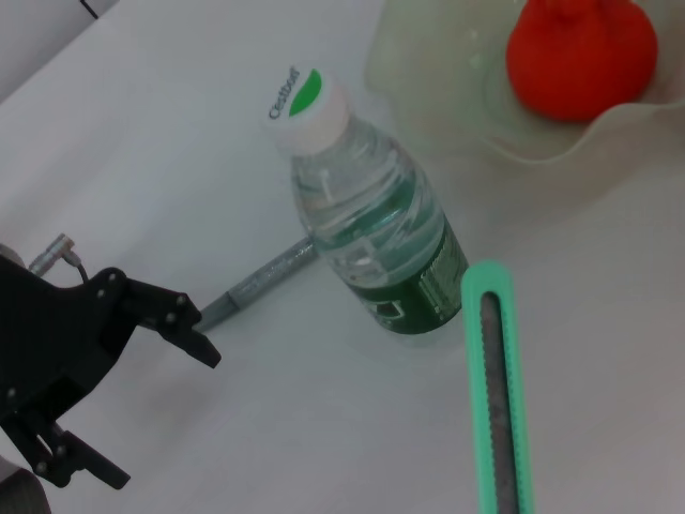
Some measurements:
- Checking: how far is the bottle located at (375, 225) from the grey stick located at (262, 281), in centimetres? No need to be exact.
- 17 cm
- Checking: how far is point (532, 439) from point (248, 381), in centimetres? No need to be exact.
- 17 cm
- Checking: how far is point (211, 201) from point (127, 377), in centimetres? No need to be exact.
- 14 cm
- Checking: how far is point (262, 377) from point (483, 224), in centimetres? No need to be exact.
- 16 cm
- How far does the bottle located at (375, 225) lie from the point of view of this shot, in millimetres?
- 269 mm
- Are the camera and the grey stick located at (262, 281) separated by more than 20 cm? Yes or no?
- yes
